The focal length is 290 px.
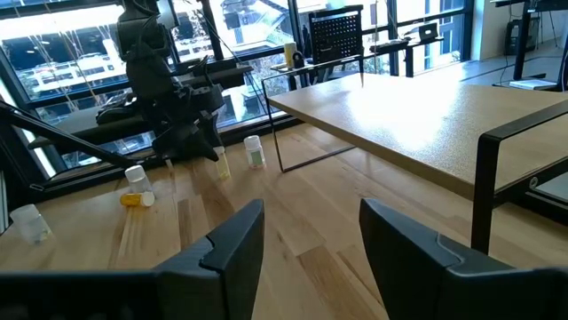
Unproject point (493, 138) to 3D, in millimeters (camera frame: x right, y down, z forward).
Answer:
(105, -11, 147)

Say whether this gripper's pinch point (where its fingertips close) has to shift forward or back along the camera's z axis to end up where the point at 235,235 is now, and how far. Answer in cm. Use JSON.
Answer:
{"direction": "back", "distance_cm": 3.5}

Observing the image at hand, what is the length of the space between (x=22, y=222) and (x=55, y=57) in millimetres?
3350

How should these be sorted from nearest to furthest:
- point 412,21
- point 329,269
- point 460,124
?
1. point 460,124
2. point 329,269
3. point 412,21

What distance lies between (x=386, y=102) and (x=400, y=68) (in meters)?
3.895

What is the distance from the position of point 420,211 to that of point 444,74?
15.070 ft

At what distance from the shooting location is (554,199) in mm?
343

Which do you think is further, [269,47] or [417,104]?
[269,47]

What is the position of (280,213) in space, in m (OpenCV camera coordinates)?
(-0.015, 0.082, 0.436)

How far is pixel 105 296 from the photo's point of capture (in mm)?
35

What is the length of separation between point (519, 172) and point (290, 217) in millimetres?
296

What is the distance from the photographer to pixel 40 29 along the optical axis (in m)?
2.828

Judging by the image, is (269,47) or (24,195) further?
(269,47)

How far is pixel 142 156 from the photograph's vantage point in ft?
2.366

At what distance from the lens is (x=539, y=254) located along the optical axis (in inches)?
11.61

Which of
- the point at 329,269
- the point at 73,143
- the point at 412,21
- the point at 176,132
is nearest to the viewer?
the point at 329,269

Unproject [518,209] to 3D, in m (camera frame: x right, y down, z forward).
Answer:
(0.291, 0.063, 0.361)

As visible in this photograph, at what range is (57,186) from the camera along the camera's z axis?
2.112 feet

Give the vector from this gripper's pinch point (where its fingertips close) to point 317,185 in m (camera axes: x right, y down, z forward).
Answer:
(0.037, 0.025, 0.386)

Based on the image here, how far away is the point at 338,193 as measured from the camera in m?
0.461

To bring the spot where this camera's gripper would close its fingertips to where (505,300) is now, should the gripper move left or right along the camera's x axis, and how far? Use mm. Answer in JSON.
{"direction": "right", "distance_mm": 23}

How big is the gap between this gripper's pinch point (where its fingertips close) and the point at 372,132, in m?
0.179

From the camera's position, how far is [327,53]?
2385mm

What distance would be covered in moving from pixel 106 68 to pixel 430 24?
3367mm

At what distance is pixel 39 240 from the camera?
0.472 meters

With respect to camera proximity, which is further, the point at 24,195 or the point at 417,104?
the point at 24,195

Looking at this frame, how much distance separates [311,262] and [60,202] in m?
0.585
